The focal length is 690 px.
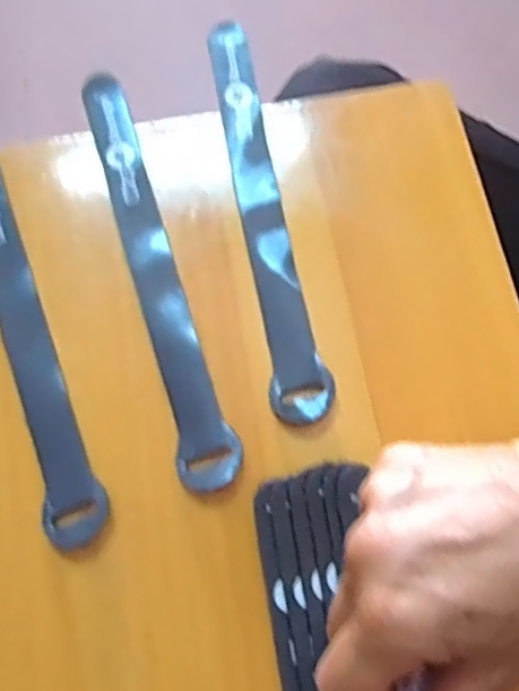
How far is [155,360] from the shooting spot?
11.58 inches

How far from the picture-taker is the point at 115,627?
0.269 m

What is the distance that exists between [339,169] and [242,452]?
0.140 m

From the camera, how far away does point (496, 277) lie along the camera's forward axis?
307 millimetres

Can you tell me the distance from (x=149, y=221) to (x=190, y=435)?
0.100 meters

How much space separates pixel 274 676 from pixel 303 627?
22 millimetres

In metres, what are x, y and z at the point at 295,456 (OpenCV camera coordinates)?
(0.015, 0.045, 0.281)

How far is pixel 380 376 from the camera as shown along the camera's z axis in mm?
294

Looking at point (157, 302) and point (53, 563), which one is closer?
point (53, 563)

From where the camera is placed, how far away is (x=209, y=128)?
1.094ft

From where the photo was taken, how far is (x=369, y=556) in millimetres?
218

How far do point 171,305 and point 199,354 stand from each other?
0.084ft

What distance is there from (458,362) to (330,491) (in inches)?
3.21

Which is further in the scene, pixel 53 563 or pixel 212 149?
pixel 212 149

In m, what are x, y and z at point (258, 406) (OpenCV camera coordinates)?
(0.000, 0.025, 0.287)

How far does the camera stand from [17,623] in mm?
267

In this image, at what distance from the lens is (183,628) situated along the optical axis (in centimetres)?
26.8

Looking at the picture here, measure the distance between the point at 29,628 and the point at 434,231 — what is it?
0.776 feet

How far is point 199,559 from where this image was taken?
273 mm

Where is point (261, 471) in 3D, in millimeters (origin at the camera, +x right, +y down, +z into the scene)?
(1, 50, 278)
